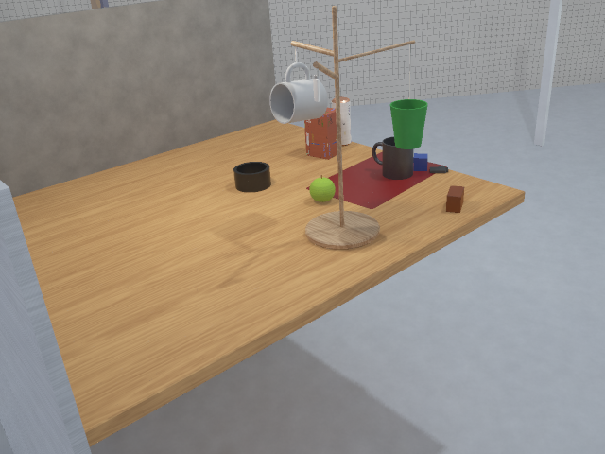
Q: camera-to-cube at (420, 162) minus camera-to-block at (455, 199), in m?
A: About 0.23 meters
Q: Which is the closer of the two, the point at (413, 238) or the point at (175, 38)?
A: The point at (413, 238)
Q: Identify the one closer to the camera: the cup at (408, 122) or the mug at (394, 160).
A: The cup
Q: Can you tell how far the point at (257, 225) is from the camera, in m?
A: About 1.30 meters
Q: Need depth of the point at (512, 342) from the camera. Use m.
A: About 2.08 meters
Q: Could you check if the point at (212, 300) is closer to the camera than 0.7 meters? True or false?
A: False
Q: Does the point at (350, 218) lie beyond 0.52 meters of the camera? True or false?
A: True
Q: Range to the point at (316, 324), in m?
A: About 2.24 meters
